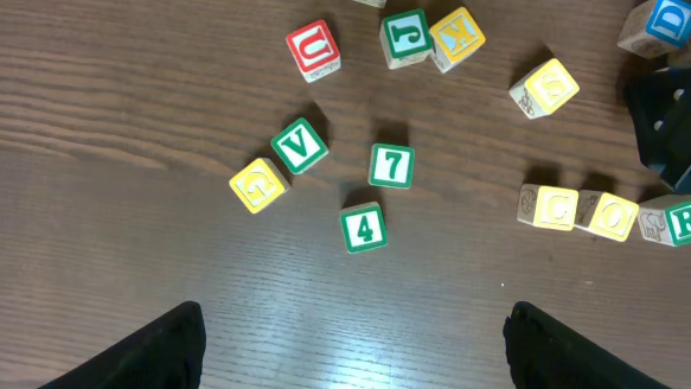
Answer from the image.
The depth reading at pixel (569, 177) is 12.0 in.
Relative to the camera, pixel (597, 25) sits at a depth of 11.6 in.
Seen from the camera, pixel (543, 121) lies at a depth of 11.9 in.
